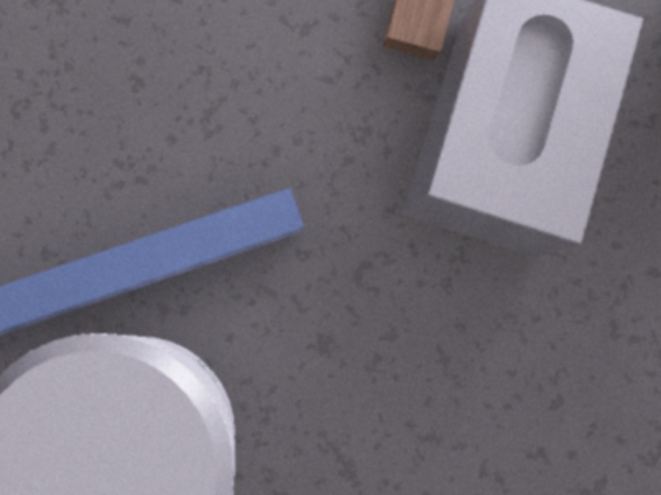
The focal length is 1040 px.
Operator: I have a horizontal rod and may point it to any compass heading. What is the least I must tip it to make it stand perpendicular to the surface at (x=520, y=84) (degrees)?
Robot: About 90°.
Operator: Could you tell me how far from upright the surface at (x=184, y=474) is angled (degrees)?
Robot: About 90°.
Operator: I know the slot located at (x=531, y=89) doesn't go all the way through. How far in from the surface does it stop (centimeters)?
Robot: About 0.9 cm.
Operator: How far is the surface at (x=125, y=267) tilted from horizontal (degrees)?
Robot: About 0°.
